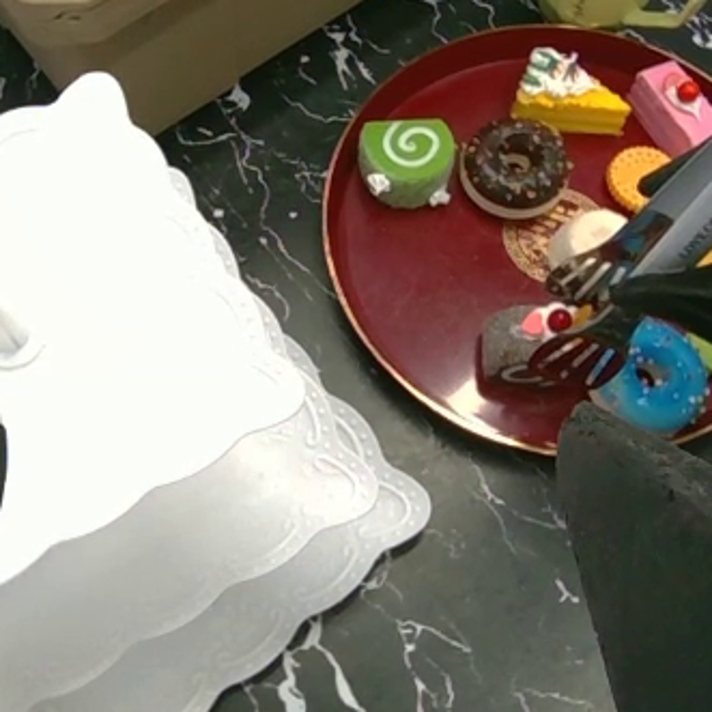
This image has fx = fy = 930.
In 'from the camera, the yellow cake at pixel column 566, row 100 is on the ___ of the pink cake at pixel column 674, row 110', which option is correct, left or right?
Left
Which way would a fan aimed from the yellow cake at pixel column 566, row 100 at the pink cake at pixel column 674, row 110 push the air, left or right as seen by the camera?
Right
